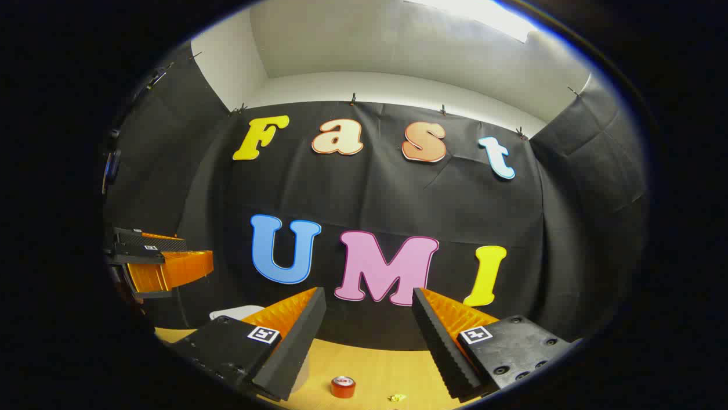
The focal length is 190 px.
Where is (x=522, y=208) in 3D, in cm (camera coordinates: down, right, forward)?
(1.7, 84.6, 72.3)

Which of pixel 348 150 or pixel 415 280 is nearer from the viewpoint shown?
pixel 415 280

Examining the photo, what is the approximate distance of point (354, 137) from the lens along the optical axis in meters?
0.860

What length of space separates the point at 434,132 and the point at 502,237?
2.339 feet

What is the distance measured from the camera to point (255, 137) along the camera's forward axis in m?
0.733

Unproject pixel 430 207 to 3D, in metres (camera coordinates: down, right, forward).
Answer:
(0.011, 0.274, 0.734)

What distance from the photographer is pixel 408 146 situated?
867 millimetres

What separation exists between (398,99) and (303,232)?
4.997ft

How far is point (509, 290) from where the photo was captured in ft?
1.955

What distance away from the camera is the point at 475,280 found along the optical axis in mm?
628

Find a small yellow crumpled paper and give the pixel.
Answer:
[397,397]

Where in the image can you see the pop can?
[343, 387]

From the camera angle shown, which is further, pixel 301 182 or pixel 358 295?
pixel 301 182

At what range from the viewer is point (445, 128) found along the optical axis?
93.4cm

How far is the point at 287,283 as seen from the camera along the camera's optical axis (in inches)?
25.60

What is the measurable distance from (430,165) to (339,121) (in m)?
0.527

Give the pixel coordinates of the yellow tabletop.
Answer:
[374,366]

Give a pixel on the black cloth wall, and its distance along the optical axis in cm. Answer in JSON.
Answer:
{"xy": [386, 192], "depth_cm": 76.1}

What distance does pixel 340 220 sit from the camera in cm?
71.7

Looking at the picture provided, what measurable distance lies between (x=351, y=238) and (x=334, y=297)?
27.9 centimetres
